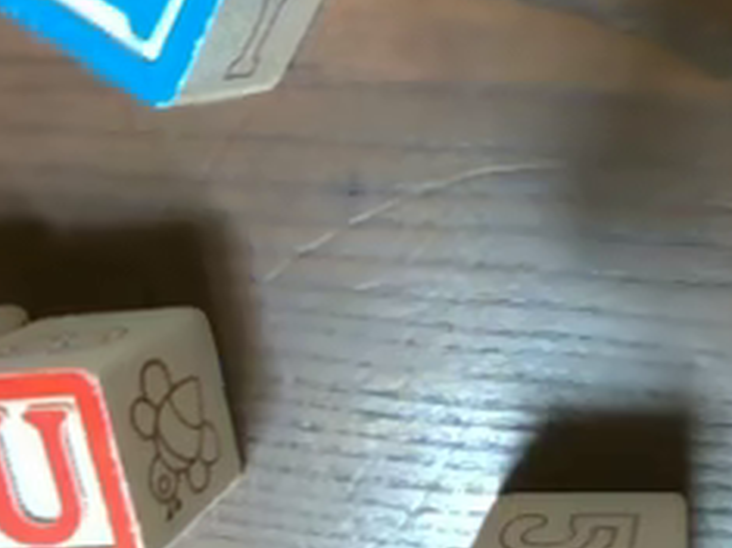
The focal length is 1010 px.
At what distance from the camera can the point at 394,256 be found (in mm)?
154

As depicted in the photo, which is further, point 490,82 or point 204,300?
point 204,300

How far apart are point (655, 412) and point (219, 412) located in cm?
6.8

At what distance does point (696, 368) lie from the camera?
14.2cm

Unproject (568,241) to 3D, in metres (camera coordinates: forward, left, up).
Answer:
(0.144, -0.029, 0.005)

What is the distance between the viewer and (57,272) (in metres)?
0.173

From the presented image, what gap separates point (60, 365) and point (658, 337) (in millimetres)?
81

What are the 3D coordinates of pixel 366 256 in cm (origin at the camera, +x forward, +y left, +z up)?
(15.5, -0.1, 0.2)

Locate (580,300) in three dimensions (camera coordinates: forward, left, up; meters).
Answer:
(0.146, -0.032, -0.004)

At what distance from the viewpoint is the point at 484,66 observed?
142 mm

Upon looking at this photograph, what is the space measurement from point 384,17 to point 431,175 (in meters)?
0.023

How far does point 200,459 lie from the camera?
0.159 meters

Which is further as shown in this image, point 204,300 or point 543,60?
point 204,300

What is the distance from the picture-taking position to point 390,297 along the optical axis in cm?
15.5

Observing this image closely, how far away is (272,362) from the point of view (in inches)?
6.48

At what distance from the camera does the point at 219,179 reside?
0.525ft

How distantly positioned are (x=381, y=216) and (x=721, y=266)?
0.164ft

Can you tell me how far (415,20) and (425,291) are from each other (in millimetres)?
39

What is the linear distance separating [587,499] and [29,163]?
0.327 feet

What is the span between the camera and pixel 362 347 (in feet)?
0.521
